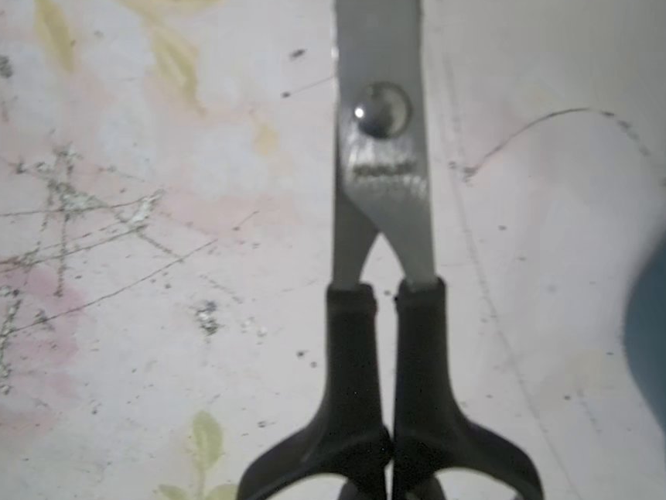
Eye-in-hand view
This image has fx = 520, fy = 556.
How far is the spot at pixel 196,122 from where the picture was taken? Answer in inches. 7.4in
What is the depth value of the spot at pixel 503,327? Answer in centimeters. 19.8cm
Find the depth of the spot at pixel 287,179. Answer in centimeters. 19.0cm
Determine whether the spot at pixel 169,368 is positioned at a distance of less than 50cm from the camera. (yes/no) Yes
